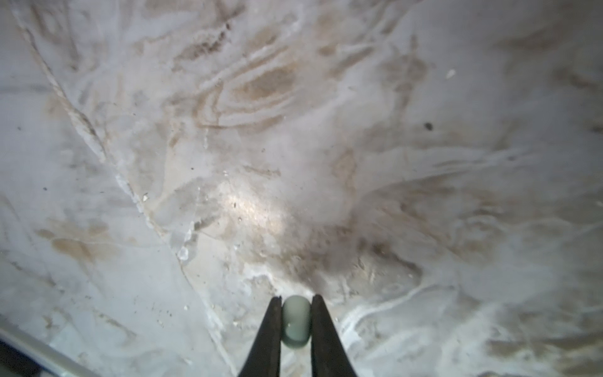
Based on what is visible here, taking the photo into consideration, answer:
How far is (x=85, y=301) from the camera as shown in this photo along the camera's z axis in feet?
0.48

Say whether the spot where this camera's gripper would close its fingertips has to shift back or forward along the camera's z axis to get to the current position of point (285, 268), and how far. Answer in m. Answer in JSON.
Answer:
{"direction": "forward", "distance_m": 0.019}

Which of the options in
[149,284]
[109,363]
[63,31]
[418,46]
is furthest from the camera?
[109,363]

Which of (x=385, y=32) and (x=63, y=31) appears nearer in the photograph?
(x=385, y=32)

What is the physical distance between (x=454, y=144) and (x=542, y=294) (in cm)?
7.7

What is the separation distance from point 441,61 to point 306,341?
0.12m

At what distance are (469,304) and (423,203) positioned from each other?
54 millimetres

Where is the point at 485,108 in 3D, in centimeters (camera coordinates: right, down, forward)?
(7.3, -2.8, 8.2)

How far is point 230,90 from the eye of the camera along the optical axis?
0.10m

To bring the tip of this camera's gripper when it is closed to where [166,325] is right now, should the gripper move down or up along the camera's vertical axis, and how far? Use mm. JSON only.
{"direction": "down", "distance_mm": 34}

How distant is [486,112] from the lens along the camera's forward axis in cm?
8.2

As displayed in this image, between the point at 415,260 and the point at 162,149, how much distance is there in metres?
0.14

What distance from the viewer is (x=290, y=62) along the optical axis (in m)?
0.09

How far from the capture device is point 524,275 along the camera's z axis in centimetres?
9.4

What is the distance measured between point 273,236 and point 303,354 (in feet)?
0.24

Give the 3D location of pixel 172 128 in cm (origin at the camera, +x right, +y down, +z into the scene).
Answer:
(-6.2, -2.7, 10.5)

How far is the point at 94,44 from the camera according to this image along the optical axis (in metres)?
0.10

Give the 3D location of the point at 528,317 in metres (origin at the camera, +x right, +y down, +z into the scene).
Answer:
(0.108, 0.057, 0.098)

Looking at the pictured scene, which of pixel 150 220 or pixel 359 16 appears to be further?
pixel 150 220

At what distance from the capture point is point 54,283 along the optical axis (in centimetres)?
14.6

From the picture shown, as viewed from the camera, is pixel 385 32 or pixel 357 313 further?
pixel 357 313

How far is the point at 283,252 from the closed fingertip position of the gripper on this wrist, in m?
0.03

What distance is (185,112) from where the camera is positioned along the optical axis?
0.10m

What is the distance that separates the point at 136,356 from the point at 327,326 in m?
0.16

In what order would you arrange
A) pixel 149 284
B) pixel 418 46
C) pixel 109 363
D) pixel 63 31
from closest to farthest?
1. pixel 418 46
2. pixel 63 31
3. pixel 149 284
4. pixel 109 363

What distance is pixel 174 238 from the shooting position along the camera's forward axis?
0.12 meters

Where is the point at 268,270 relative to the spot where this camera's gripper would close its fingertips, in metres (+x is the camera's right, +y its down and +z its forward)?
(-0.014, -0.008, 0.021)
